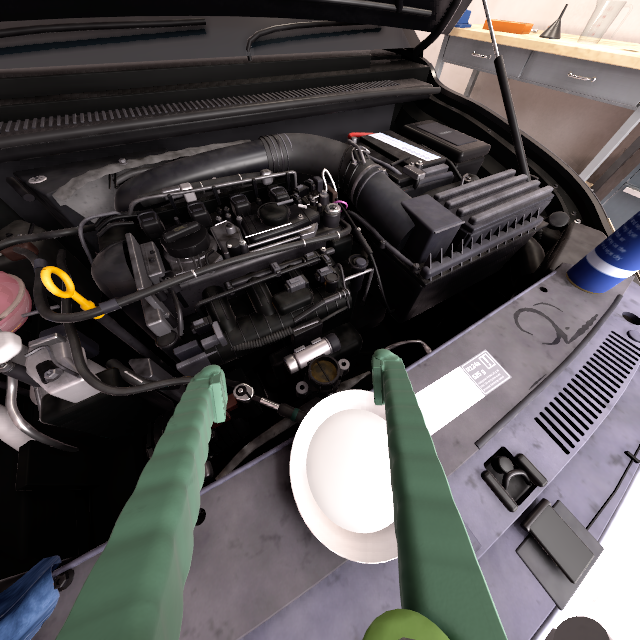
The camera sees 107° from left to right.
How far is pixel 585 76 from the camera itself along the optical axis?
1.299 m

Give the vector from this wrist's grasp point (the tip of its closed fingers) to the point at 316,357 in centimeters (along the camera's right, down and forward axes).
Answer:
(1.2, 1.6, 21.8)

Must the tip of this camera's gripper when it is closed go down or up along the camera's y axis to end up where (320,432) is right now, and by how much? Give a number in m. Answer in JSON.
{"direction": "down", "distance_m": 0.079}

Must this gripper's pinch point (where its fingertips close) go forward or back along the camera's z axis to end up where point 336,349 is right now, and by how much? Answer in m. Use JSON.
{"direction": "forward", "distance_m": 0.243}

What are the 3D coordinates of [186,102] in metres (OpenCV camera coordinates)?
(-0.339, -0.552, 0.600)

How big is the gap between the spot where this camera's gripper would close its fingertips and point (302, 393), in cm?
22.4

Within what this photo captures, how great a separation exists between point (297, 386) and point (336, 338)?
0.387 feet

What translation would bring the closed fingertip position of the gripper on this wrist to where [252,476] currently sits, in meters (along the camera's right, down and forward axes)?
(-0.055, 0.115, 0.030)

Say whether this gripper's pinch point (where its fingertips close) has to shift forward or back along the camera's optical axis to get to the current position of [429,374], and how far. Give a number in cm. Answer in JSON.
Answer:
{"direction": "forward", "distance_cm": 10.5}

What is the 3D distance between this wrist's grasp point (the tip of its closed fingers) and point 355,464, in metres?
0.127

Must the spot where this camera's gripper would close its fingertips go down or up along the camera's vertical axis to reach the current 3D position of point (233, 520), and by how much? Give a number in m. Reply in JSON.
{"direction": "down", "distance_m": 0.145}

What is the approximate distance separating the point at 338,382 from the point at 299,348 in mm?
98

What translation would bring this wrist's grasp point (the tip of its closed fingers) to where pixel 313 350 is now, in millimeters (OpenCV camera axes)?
(6, 4, 226)

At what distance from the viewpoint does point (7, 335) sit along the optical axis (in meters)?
0.315

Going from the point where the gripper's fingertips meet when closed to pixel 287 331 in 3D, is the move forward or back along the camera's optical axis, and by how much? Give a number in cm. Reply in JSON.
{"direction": "forward", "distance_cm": 20.8}

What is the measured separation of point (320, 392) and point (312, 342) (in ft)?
0.309

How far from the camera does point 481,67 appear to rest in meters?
1.653

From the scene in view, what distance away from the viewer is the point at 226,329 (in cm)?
42.1

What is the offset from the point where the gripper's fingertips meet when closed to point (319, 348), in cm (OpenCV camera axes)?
(1.8, 0.0, 22.9)

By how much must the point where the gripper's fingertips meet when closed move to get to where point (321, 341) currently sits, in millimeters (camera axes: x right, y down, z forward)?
(22, -12, 239)
